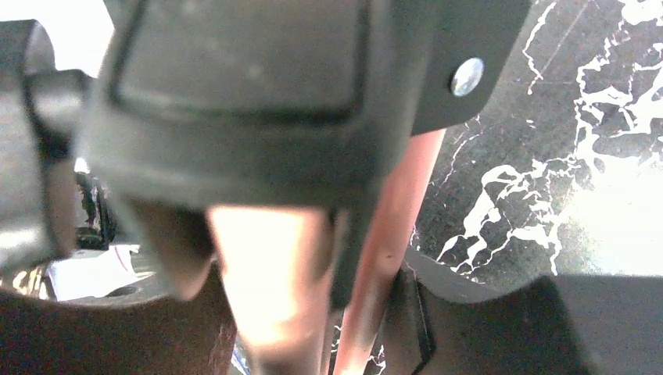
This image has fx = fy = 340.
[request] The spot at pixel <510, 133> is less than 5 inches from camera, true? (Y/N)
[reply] N.
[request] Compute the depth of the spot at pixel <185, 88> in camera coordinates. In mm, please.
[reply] The spot at pixel <185, 88> sits about 45 millimeters away.
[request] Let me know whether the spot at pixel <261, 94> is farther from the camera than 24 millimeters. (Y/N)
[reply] Y.
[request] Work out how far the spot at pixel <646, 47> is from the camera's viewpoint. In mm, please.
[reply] Depth: 172 millimeters.
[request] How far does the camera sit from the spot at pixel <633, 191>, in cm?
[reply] About 17.2 centimeters from the camera.
